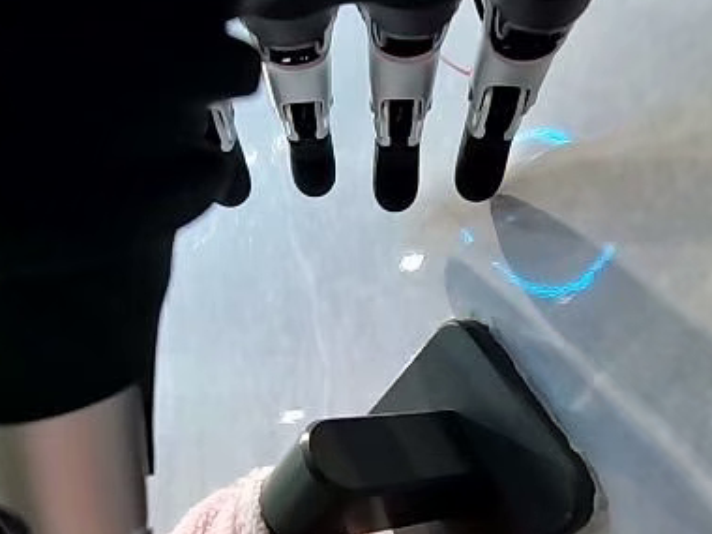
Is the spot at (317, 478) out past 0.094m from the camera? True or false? True.
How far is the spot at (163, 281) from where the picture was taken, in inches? 2.6in or so.
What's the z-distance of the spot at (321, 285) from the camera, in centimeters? 26.9cm.
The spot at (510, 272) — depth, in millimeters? The spot at (510, 272) sits about 178mm away.
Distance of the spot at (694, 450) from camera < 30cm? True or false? True.
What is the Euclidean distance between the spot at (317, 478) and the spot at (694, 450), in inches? Roughly 3.3in in a straight line.
